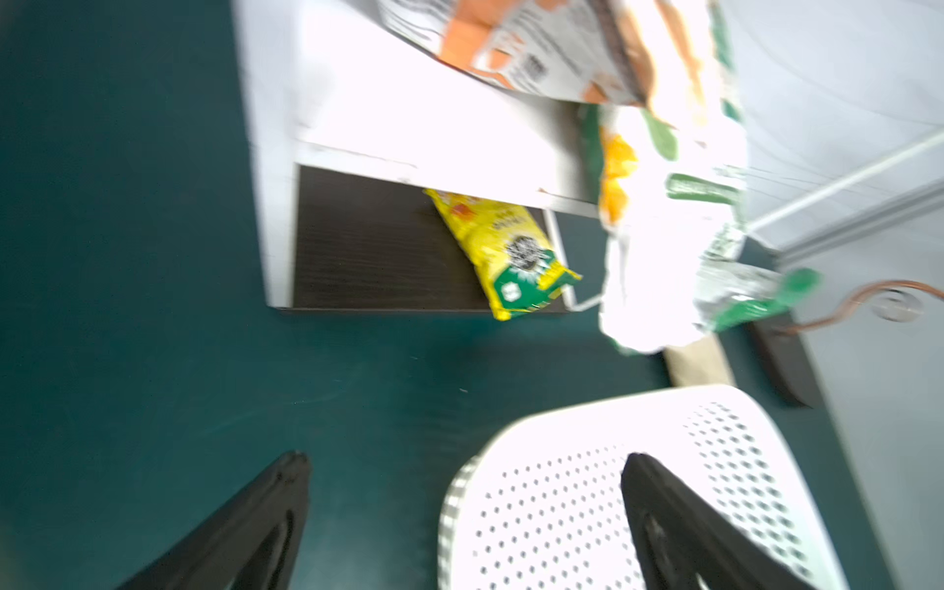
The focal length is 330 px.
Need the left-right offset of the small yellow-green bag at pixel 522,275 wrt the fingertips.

5.1 centimeters to the right to line up with the small yellow-green bag at pixel 522,275.

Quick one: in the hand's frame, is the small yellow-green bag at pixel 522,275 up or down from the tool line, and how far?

The up/down move of the end effector in its own frame that lines it up with the small yellow-green bag at pixel 522,275 is 4.0 centimeters down.

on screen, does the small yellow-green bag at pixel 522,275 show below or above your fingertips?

The small yellow-green bag at pixel 522,275 appears above the fingertips in the picture.

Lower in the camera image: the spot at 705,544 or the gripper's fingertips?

In the camera image, the spot at 705,544 appears lower than the gripper's fingertips.

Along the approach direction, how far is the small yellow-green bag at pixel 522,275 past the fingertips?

Still 21.3 centimeters.

